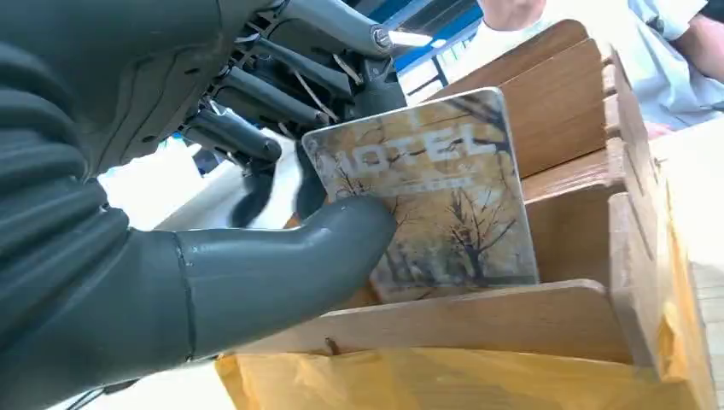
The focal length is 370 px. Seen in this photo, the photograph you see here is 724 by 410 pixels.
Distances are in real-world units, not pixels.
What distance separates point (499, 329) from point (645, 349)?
0.033 metres

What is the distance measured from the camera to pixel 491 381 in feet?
0.342

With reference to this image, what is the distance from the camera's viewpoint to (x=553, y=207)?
102 millimetres

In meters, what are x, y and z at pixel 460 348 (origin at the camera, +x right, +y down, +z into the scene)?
(0.026, 0.040, 0.108)

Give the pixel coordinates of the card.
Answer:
[445, 201]

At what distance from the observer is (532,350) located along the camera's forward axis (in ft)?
0.304

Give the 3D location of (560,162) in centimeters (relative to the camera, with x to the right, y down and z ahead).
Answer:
(9.8, -2.6, 19.0)

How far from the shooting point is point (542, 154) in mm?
193

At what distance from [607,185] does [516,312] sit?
4.0 cm

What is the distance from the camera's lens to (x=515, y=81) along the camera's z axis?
18.7cm

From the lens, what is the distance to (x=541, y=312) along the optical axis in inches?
3.35

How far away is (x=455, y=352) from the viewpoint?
0.109 meters

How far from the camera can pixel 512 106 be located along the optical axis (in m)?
0.192
